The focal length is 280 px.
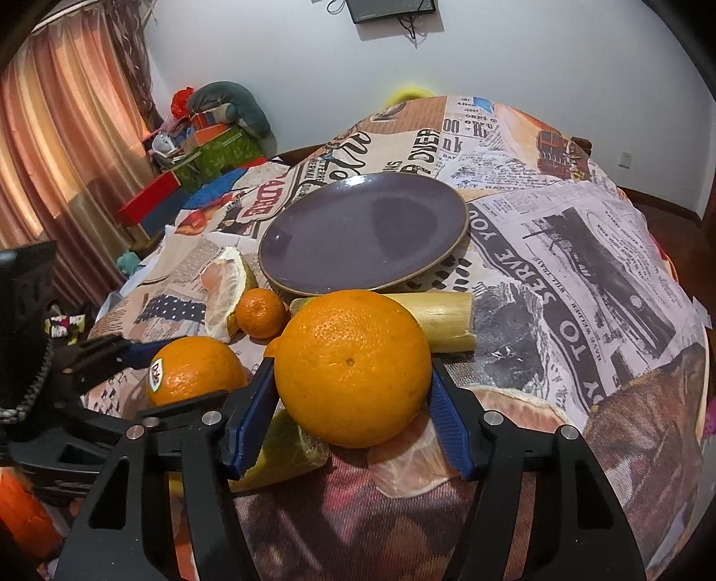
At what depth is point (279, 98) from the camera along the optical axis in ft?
4.229

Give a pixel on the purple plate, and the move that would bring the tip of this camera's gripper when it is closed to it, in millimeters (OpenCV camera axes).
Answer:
(365, 233), offset (13, -95, 123)

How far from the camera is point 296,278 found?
0.719 ft

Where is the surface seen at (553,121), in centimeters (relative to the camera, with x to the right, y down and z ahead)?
(102.8, -88.7, 89.8)

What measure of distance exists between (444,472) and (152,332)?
0.870 feet

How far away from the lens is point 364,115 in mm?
1269

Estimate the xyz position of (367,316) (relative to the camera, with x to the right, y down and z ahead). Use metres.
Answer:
(0.006, 0.007, 0.096)

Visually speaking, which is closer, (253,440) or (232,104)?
(253,440)

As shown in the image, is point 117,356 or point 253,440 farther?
point 117,356

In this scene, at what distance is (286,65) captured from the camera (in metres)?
1.109

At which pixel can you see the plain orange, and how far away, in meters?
(354,369), 0.086 meters

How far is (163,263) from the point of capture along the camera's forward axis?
0.382m

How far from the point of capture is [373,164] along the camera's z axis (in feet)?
1.288

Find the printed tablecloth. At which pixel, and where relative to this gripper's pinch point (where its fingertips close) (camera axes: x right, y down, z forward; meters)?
(582, 250), offset (0.204, -0.077, 0.049)

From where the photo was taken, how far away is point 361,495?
10.6 centimetres

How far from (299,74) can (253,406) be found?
1.671m

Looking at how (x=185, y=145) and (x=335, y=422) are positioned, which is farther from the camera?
(x=185, y=145)

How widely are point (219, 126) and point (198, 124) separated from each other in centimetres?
14.8

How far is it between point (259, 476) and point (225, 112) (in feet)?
5.794

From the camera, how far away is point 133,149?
1.176m
